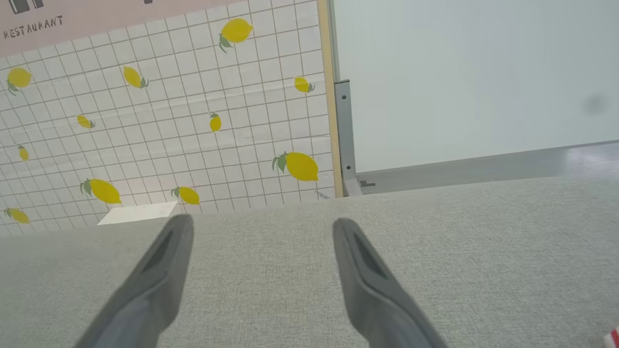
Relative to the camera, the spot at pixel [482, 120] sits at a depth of 1.111 metres.
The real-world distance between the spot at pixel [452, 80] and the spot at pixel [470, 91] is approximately 0.063 metres.
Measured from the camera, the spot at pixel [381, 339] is 0.077 metres away.
